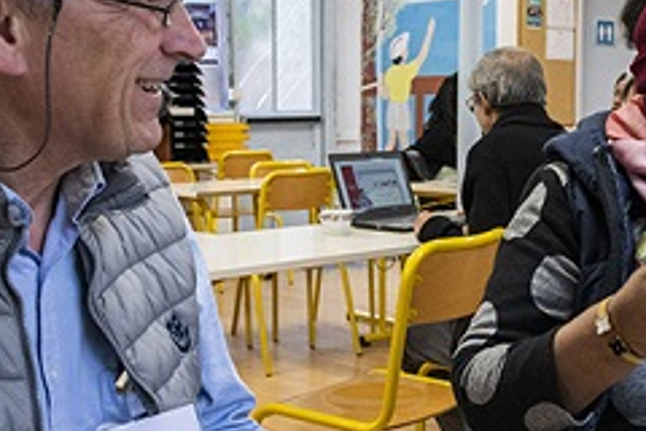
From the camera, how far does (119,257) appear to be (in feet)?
3.65

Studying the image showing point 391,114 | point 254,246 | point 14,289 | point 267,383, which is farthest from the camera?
point 391,114

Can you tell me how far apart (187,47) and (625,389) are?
2.28 ft

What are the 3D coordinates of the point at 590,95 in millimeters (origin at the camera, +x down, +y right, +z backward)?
(-956, 2141, -8354)

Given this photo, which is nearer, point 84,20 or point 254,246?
point 84,20

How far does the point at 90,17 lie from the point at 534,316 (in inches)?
26.3

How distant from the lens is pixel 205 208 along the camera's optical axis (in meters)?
5.42

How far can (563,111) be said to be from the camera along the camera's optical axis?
7992 mm

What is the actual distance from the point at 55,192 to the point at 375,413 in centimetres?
148

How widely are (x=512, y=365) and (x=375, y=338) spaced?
387cm

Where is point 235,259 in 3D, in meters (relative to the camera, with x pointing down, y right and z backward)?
(0.14, -0.26, -3.27)

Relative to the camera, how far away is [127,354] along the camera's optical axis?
1.06 metres

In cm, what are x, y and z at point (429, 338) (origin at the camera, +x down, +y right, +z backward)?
(40, 34, -340)

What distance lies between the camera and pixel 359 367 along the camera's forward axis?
462cm

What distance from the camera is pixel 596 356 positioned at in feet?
3.85

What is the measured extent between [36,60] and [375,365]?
3761 mm

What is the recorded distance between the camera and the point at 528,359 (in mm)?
1250

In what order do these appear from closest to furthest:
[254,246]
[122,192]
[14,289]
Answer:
1. [14,289]
2. [122,192]
3. [254,246]

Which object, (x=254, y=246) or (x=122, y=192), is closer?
(x=122, y=192)

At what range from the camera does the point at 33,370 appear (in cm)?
97

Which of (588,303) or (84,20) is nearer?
(84,20)

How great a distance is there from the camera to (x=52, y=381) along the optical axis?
1.01 metres

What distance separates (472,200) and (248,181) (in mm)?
2610
